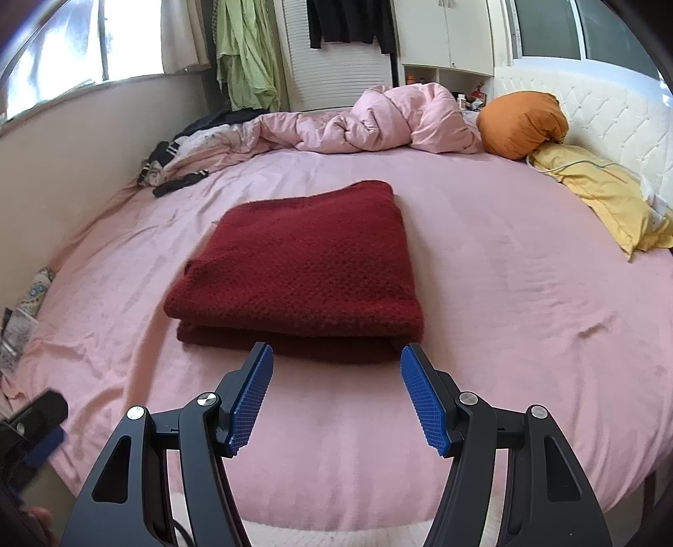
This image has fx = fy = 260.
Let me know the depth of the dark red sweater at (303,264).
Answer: around 25.6 centimetres
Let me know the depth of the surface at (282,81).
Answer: around 120.9 centimetres
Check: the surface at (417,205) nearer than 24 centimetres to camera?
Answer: no
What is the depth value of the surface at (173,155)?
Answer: around 84.9 centimetres
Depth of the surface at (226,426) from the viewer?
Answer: around 6.4 centimetres
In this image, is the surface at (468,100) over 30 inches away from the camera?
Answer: yes
